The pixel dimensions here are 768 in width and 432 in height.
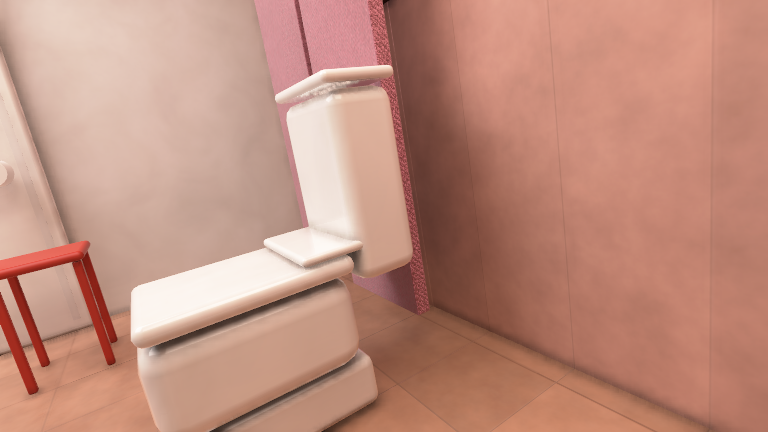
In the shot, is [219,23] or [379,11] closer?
[379,11]

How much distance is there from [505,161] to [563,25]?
13.92 inches

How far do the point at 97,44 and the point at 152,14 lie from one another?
309mm

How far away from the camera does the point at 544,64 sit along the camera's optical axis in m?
0.925

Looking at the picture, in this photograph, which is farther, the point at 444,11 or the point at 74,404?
the point at 74,404

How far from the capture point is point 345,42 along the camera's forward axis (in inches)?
47.67

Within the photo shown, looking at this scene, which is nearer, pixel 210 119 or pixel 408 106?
pixel 408 106

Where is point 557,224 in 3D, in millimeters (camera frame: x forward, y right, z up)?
(1005, 438, -21)

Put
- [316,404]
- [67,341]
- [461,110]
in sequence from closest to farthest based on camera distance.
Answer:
1. [316,404]
2. [461,110]
3. [67,341]

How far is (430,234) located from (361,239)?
0.542 metres

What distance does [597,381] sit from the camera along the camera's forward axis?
101.3 centimetres

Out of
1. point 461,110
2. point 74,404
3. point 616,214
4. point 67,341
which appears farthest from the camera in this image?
point 67,341

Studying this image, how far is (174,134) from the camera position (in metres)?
2.167

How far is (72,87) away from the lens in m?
1.918

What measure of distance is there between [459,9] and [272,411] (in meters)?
1.131

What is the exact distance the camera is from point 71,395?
1375mm

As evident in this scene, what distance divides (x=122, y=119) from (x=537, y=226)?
81.45 inches

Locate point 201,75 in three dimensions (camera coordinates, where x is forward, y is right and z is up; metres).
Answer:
(2.210, -1.014, 0.781)

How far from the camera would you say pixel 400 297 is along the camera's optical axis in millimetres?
1327

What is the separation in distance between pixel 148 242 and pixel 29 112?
786 mm

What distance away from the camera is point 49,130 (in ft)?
6.193

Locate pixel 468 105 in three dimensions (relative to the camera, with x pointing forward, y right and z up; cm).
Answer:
(115.4, 24.5, 32.1)

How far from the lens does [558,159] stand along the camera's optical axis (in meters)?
0.957
